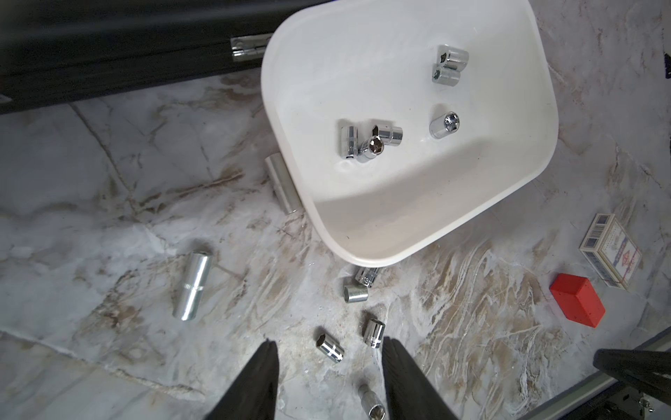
To slip past the small chrome socket near (444, 126) without contact, should the gripper travel along the right or left part of the frame?
Answer: left
To bring the small chrome socket near (444, 126) and the gripper together by moving only the small chrome socket near (444, 126), which way should it go in the camera view: right or left?
Answer: left
